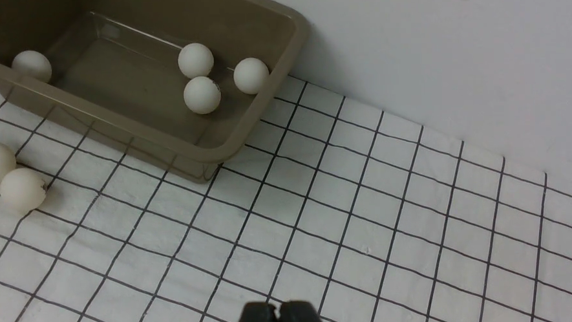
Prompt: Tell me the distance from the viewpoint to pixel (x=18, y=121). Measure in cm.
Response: 62.0 cm

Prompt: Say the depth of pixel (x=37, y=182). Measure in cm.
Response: 54.3 cm

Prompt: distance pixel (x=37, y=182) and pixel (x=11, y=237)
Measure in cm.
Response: 5.6 cm

